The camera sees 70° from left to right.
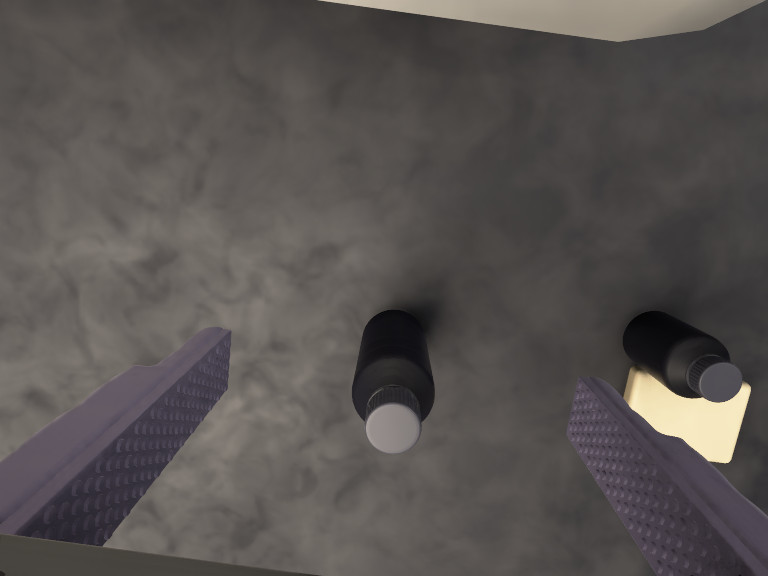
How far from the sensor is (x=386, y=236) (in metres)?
0.370

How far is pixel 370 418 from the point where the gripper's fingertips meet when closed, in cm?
4.9

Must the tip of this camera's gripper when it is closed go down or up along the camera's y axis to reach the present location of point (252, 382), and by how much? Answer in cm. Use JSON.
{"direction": "down", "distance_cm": 3.2}

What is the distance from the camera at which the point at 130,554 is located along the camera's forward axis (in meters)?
0.071

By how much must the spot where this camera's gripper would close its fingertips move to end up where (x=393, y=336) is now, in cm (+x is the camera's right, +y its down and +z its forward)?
(-0.1, -0.8, 10.8)

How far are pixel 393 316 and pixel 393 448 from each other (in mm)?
122

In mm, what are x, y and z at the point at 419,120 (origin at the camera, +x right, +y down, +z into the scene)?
(23, -108, 354)

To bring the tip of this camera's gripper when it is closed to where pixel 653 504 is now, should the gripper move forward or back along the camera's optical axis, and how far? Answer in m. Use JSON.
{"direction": "back", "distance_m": 0.066}

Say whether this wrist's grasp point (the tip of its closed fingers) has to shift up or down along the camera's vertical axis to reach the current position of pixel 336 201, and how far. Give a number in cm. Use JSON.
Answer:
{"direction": "up", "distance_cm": 9.3}

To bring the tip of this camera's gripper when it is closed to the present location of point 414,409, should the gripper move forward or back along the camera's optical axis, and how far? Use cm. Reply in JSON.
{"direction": "forward", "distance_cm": 4.4}

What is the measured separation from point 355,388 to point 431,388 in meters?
0.039

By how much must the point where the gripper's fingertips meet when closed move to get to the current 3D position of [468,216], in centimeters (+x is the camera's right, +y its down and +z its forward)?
(5.0, -8.3, 16.1)

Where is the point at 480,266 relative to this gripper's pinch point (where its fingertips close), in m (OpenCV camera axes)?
(0.059, -0.050, 0.168)

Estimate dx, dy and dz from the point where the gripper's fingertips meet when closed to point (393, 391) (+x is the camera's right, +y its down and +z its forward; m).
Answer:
(-0.002, 0.013, 0.053)

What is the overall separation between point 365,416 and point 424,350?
73 millimetres

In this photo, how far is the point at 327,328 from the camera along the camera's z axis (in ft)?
1.259

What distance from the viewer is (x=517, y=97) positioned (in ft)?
1.149

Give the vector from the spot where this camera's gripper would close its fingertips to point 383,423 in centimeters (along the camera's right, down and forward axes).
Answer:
(-0.7, 2.6, 4.1)

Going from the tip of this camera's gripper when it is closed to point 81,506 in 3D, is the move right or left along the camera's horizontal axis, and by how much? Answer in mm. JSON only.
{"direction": "left", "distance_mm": 65}

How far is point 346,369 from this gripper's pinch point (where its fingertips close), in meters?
0.189
